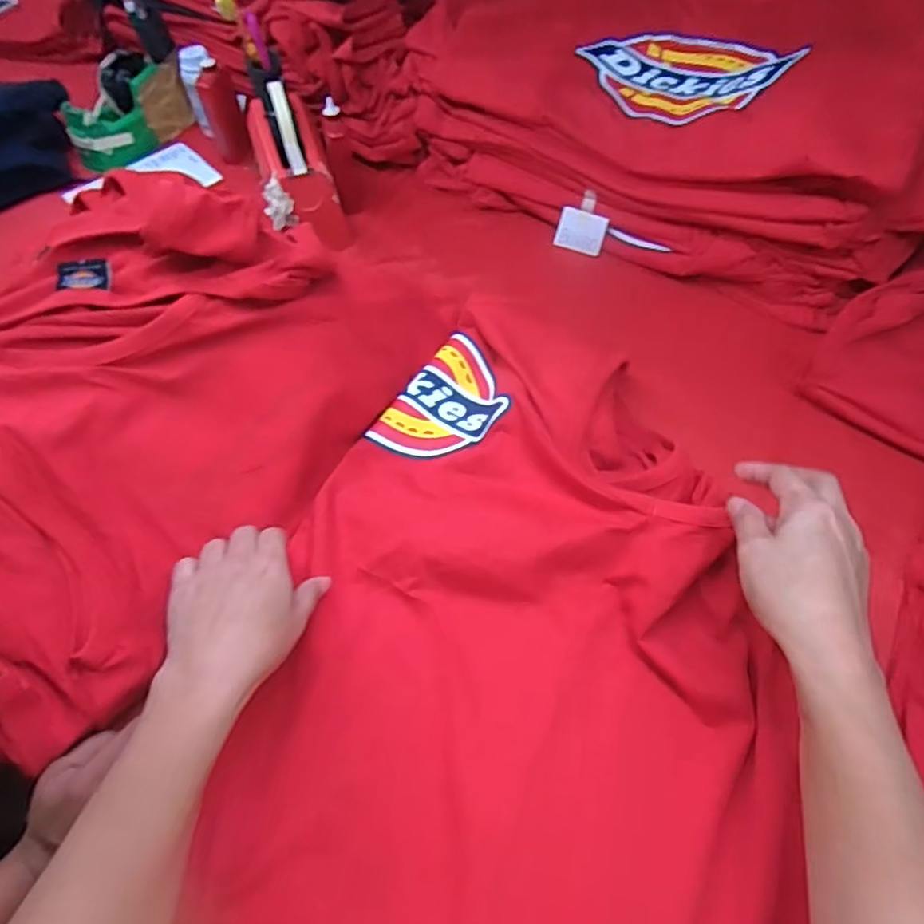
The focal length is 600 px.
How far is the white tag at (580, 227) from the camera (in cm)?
68.0
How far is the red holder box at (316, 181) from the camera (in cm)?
66.8
